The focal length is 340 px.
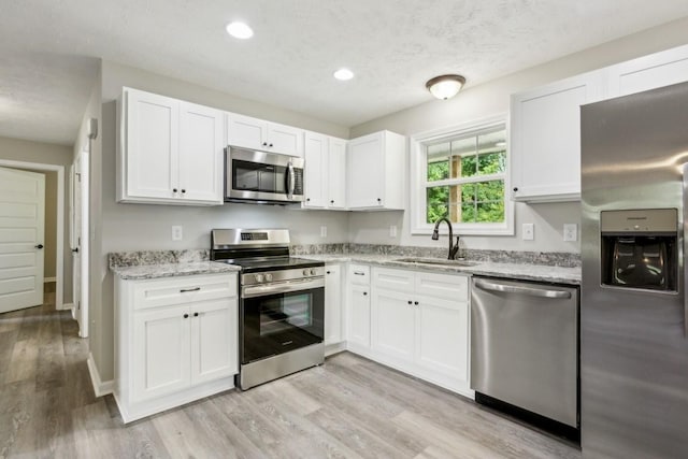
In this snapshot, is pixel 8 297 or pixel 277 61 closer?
pixel 277 61

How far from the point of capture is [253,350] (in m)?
2.61

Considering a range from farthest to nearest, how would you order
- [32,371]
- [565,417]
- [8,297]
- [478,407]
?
1. [8,297]
2. [32,371]
3. [478,407]
4. [565,417]

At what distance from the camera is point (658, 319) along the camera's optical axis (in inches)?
59.3

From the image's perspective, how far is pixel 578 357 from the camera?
188 centimetres

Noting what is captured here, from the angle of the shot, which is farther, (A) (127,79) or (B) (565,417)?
(A) (127,79)

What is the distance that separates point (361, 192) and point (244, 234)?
1.29 meters

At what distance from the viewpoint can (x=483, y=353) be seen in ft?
7.56

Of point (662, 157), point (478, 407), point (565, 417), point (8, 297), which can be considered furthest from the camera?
point (8, 297)

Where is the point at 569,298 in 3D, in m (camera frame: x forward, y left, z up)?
(1.91, -1.26, -0.39)

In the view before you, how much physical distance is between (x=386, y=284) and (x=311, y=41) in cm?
196

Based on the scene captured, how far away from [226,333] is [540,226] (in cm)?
251

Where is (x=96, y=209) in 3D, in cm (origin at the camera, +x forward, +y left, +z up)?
(275, 200, 16)

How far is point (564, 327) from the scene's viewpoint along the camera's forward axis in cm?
193

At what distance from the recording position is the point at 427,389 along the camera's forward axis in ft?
8.45

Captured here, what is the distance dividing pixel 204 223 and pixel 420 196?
6.96ft

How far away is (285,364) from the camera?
2787mm

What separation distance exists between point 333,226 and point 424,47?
2212mm

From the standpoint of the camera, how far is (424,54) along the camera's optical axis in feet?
8.14

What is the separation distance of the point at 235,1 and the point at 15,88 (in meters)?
2.61

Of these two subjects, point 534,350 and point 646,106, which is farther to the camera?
point 534,350

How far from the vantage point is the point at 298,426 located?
211 cm

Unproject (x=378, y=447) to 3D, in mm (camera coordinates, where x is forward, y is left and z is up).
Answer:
(1902, -195, -1218)
